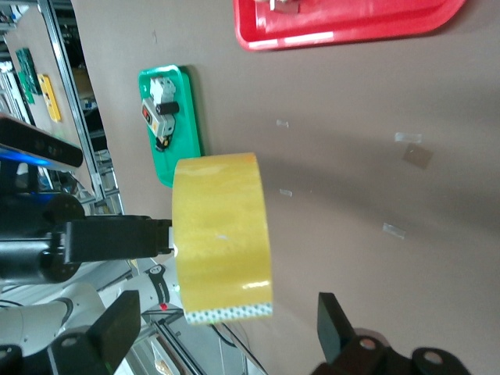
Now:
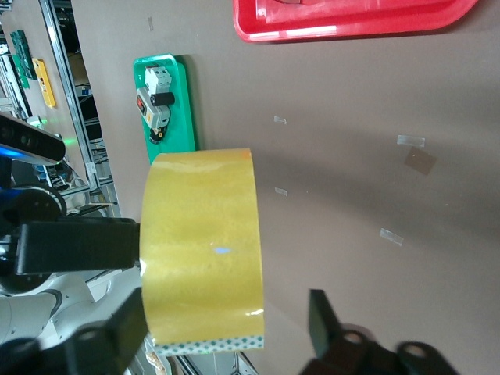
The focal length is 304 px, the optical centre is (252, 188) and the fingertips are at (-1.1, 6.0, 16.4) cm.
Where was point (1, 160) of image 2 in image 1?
[30, 168]
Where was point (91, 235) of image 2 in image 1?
[121, 230]
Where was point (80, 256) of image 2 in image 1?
[115, 247]
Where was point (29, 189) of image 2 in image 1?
[58, 193]
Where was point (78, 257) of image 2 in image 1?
[113, 248]
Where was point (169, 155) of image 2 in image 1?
[187, 160]
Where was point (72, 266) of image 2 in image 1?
[109, 256]
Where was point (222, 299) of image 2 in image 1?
[238, 274]
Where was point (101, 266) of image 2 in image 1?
[131, 255]
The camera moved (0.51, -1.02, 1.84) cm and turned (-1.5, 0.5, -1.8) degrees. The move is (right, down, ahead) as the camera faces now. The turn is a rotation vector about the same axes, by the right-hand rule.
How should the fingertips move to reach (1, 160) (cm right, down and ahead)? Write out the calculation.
In image 1: (30, 168)
Lens distortion: small
Corrected for the turn = (30, 168) rotated by (1.5, -0.5, 1.8) degrees = (26, 153)
Disparity in x = 26 − 1 = 25 px
Pixels from centre = 26 − 252 = -226 px
Depth = (focal length × move right − pixels from centre × move ahead) ÷ disparity = (304 × 0.51 − (-226) × 1.84) ÷ 25 = (155.04 − (-415.84)) ÷ 25 = 570.88 ÷ 25 = 22.8 cm
Right of the camera ≈ -19.1 cm
Down from the camera ≈ -2.2 cm
From the fingertips = (right, down, depth) − fingertips = (-19.1, -2.2, 22.8) − (-1.1, 6.0, 16.4) = (-18.0, -8.2, 6.4) cm
Between the fingers? no
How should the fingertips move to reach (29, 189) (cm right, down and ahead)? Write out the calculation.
In image 1: (58, 193)
Lens distortion: small
Corrected for the turn = (58, 193) rotated by (1.5, -0.5, 1.8) degrees = (54, 179)
Disparity in x = 54 − 29 = 25 px
Pixels from centre = 54 − 252 = -198 px
Depth = (focal length × move right − pixels from centre × move ahead) ÷ disparity = (304 × 0.51 − (-198) × 1.84) ÷ 25 = (155.04 − (-364.32)) ÷ 25 = 519.36 ÷ 25 = 20.8 cm
Right of the camera ≈ -15.5 cm
Down from the camera ≈ 0.0 cm
From the fingertips = (right, down, depth) − fingertips = (-15.5, 0.0, 20.8) − (-1.1, 6.0, 16.4) = (-14.4, -6.0, 4.4) cm
Between the fingers? no
